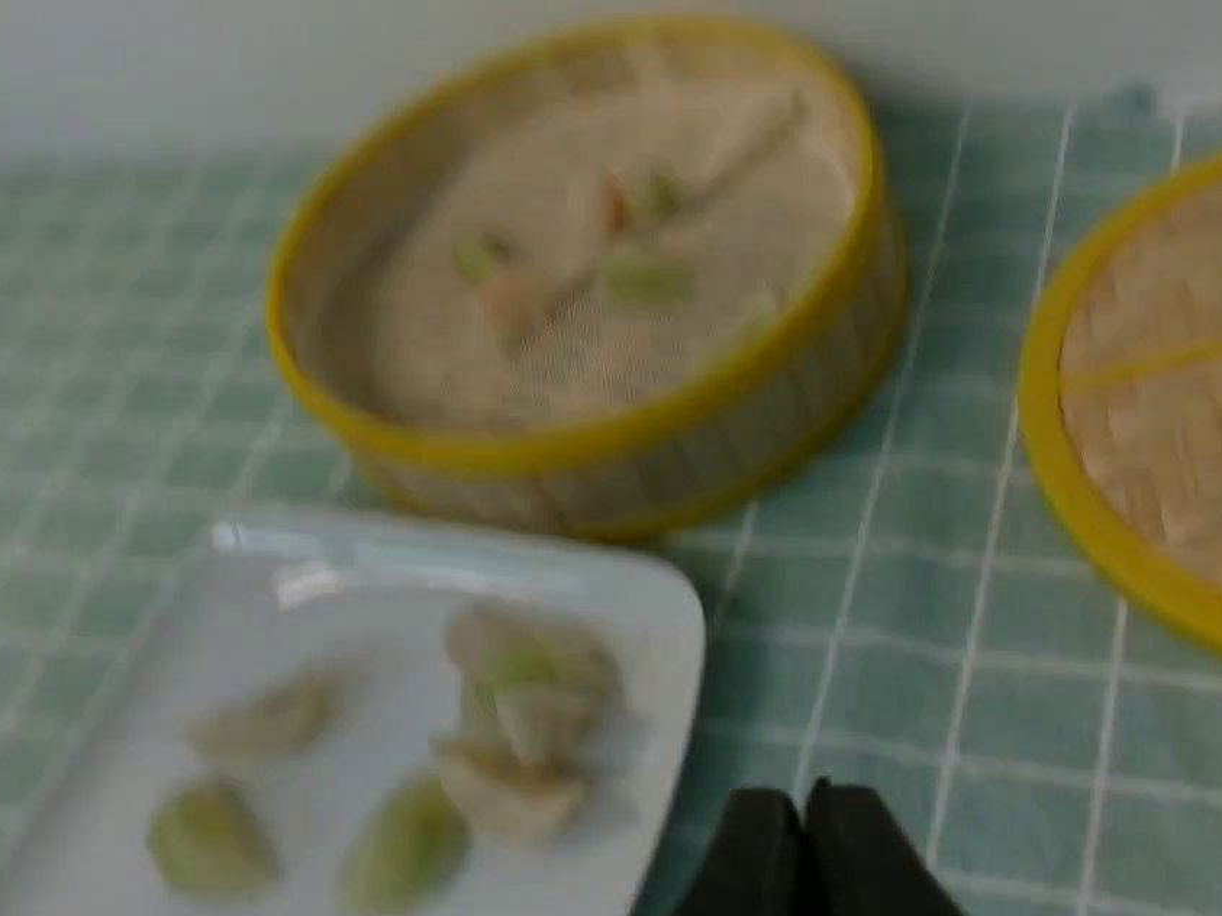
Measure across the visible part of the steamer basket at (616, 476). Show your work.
Real size ≈ 23.9 cm
Edges: (293, 396), (885, 187)
Size in the image = √((885 - 293)² + (396 - 187)²) = 628 px
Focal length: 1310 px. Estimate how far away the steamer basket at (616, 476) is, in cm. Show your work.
Depth = focal length × real size / size in the image = 1310 × 23.9 / 628 = 49.9 cm
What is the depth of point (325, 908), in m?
0.445
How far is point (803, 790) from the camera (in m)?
0.430
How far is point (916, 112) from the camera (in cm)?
61.1
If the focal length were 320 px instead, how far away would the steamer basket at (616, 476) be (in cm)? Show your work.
Depth = focal length × real size / size in the image = 320 × 23.9 / 628 = 12.2 cm
